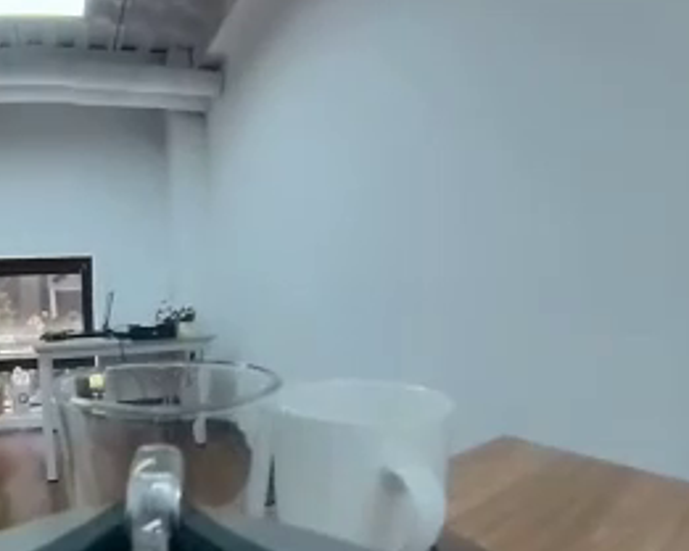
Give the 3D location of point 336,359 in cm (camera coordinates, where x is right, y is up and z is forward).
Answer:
(-2.2, -33.9, 166.3)

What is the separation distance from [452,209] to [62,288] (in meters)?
2.789

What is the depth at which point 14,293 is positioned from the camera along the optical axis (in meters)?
2.307

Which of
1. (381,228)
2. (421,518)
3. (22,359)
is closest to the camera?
(421,518)

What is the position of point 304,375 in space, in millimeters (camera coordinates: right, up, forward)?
(-162, -454, 1826)

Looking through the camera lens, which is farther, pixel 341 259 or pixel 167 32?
pixel 167 32

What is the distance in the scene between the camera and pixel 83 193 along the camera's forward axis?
258.2 cm

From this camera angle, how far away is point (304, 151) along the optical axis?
1.857m

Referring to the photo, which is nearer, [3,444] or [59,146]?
[3,444]

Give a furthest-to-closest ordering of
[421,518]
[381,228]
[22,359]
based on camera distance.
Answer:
[22,359]
[381,228]
[421,518]

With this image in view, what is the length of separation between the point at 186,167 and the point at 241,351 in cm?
151.4

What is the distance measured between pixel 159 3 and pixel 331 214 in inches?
82.10

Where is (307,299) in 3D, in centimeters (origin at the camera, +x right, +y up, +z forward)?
(-16.0, -10.6, 184.0)

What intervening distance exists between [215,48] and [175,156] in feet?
2.789

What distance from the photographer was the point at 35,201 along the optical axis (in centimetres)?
235.7

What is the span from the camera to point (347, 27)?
1567mm

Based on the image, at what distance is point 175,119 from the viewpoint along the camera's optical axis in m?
2.836

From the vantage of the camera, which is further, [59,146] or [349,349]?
[59,146]

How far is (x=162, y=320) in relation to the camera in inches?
79.41

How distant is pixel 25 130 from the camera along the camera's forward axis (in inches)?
90.66

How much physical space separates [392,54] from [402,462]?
4.931ft

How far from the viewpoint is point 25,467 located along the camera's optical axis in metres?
1.545

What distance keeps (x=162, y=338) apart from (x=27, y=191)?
5.872ft
